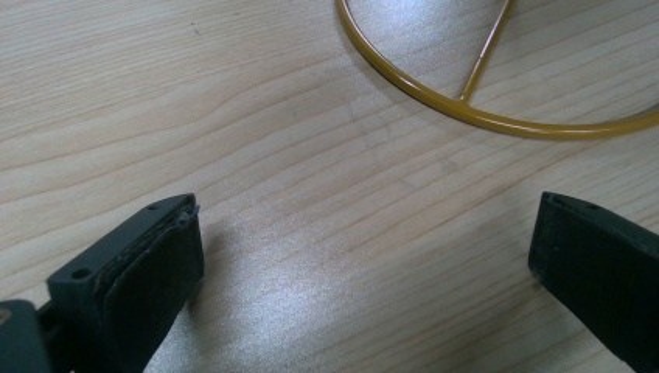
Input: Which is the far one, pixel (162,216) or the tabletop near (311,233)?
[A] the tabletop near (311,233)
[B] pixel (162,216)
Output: [A]
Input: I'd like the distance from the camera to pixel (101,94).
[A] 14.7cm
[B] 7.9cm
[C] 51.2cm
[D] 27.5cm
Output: [A]
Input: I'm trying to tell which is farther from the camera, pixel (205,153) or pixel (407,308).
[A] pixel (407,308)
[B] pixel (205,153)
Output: [B]
